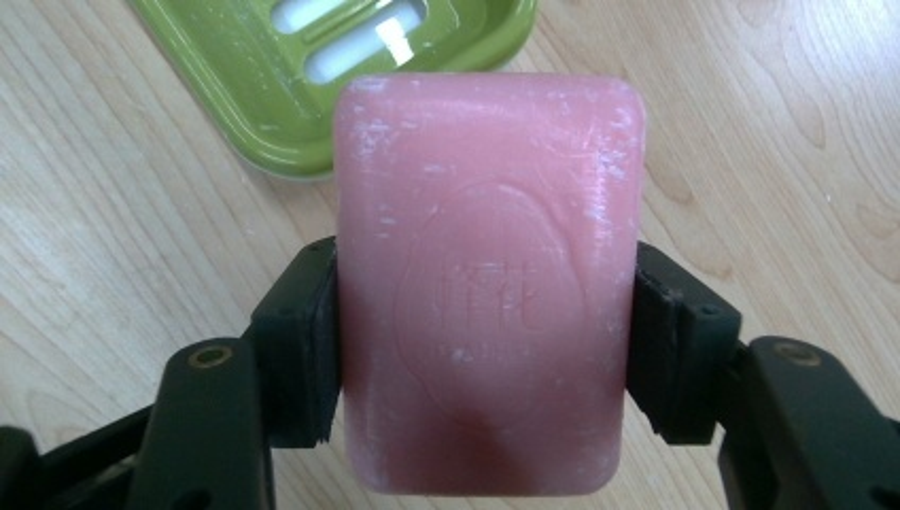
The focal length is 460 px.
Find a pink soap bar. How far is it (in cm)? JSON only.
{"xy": [489, 277], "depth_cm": 7.2}
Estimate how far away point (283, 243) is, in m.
0.15
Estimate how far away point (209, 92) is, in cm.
11.0
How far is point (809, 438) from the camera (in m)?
0.05
